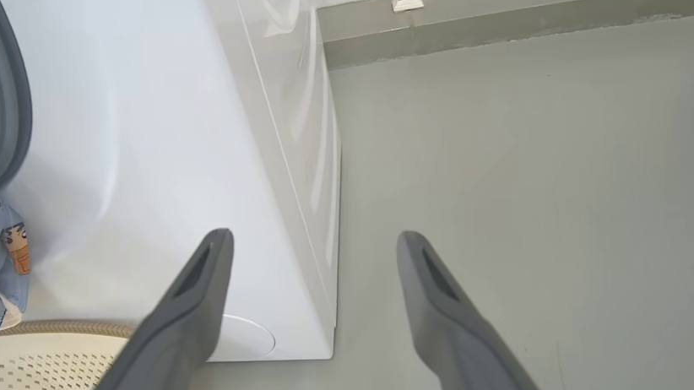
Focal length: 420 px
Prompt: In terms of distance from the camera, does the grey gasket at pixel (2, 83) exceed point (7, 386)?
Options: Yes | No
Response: No

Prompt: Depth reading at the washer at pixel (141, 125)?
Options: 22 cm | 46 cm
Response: 22 cm

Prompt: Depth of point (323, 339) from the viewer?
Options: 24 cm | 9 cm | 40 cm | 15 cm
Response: 40 cm

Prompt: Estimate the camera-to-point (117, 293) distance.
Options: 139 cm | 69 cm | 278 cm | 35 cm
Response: 35 cm

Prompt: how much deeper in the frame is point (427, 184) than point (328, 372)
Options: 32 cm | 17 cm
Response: 17 cm

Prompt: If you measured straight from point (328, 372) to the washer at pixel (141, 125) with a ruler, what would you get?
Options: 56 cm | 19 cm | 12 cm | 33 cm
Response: 33 cm

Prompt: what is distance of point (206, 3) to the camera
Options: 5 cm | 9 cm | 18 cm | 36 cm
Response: 18 cm

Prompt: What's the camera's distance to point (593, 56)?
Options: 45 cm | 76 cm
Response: 76 cm

